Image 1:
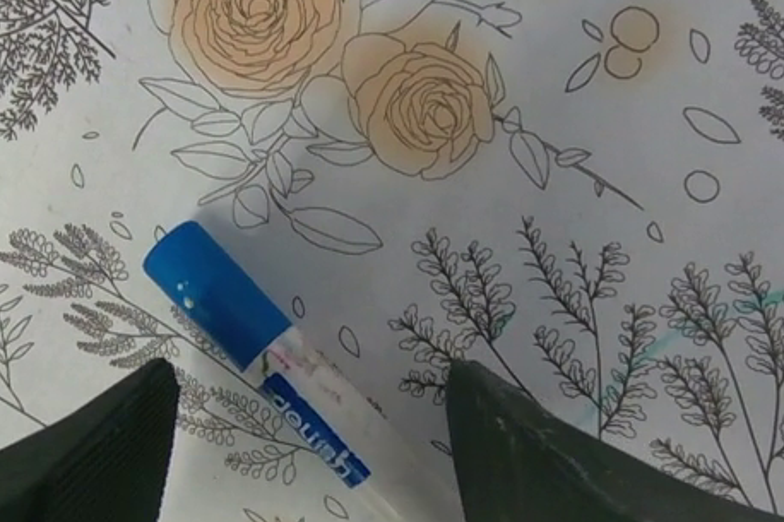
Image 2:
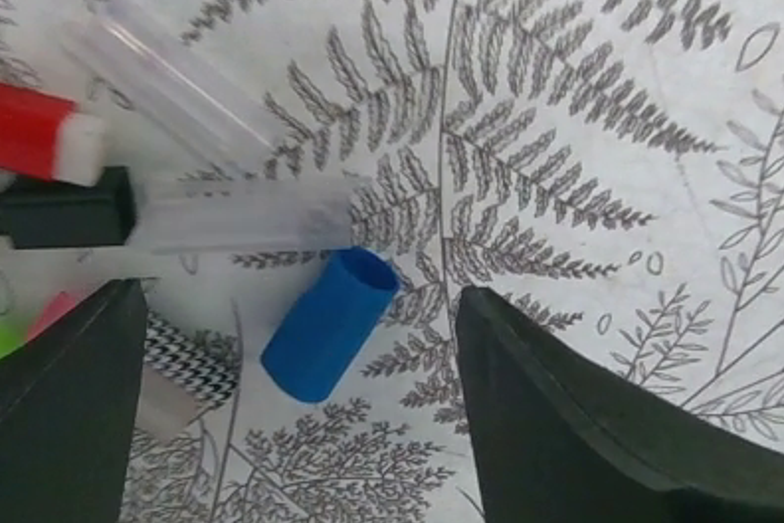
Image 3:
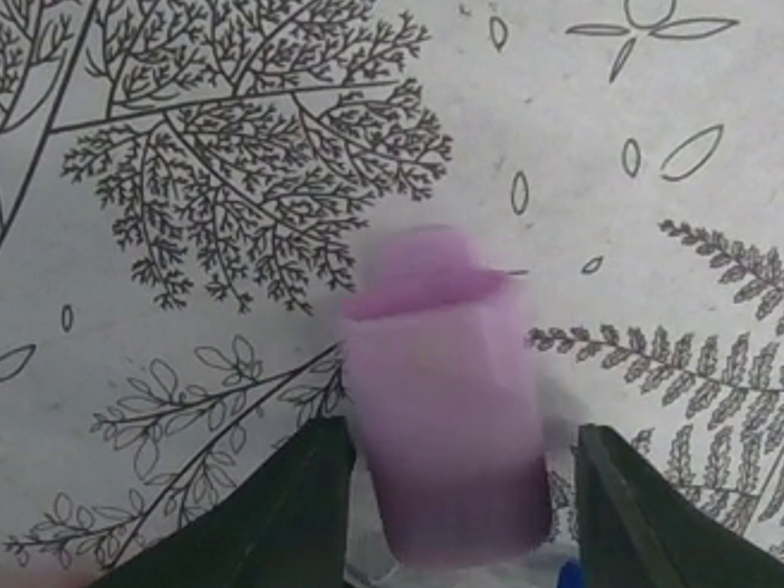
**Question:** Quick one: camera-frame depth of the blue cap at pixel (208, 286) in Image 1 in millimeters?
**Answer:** 149 mm

